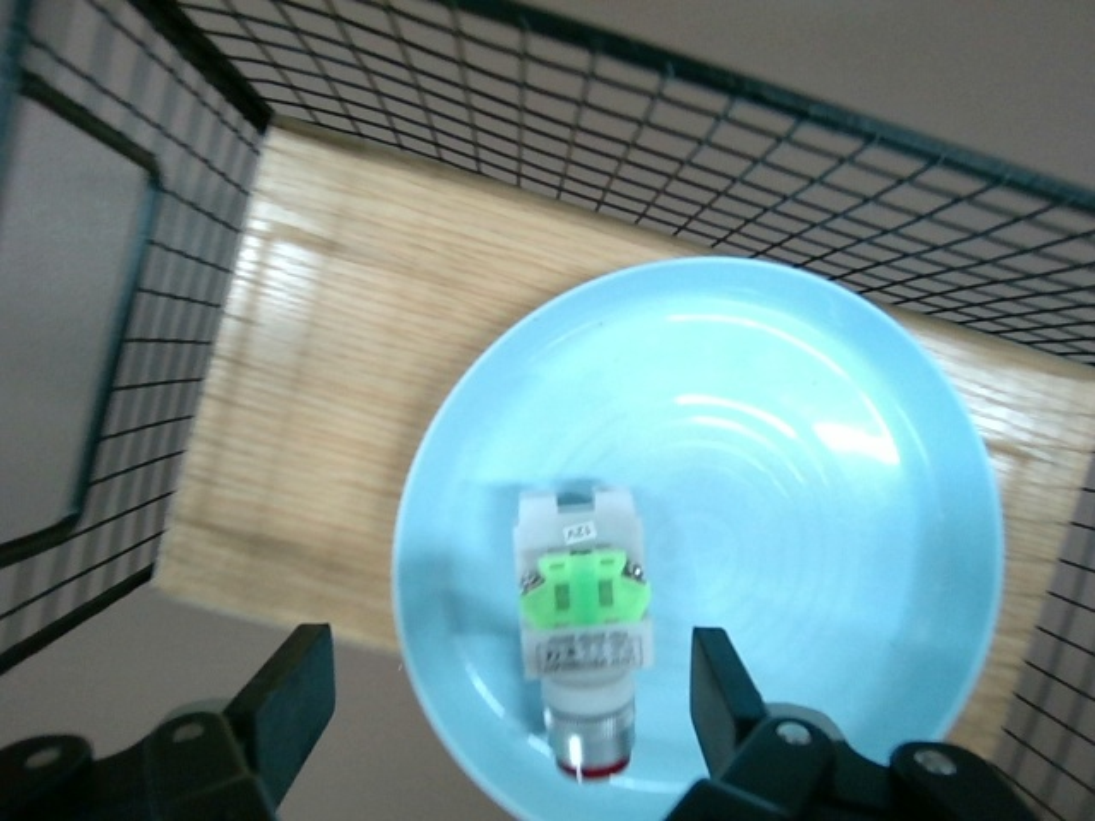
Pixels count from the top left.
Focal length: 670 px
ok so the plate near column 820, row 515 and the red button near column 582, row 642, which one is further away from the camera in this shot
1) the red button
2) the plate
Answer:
2
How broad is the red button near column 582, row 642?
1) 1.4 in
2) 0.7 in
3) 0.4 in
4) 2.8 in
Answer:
1
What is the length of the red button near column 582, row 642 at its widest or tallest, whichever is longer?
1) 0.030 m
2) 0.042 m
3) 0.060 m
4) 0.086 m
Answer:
4
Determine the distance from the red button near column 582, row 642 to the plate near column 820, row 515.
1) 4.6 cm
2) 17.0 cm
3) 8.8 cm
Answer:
3
